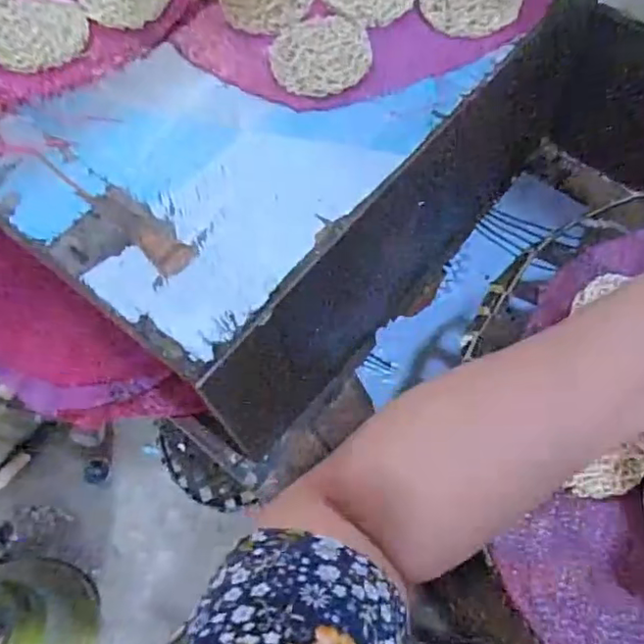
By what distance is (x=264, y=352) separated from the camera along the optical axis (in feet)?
1.93

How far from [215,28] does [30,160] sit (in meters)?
0.18

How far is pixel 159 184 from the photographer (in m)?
0.45

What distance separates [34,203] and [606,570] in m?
0.45

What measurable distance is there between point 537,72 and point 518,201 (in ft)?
0.47

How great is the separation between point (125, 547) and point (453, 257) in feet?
3.43

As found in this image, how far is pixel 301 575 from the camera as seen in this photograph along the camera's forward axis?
0.23 metres

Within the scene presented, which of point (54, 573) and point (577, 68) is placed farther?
point (54, 573)

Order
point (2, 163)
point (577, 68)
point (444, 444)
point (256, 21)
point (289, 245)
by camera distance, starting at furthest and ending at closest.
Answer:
point (577, 68) > point (256, 21) > point (2, 163) > point (289, 245) > point (444, 444)

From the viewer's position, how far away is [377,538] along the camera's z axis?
0.866 ft

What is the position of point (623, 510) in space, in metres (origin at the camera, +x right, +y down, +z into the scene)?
(0.185, 0.115, 0.354)

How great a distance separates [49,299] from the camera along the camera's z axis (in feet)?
2.25

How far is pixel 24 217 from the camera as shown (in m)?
0.44

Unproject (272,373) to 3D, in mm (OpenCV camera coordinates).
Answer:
(-48, 52, 594)

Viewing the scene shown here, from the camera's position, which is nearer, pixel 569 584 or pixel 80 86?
pixel 569 584

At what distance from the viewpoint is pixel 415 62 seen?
1.580ft

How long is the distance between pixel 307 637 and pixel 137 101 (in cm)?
42.0

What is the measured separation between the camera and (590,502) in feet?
1.17

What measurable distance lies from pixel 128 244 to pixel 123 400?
0.23 meters

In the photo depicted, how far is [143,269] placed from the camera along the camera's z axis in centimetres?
41.2

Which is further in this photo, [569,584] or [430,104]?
[430,104]

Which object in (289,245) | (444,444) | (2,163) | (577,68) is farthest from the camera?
(577,68)

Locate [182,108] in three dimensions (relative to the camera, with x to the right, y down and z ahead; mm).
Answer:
(-107, -165, 476)
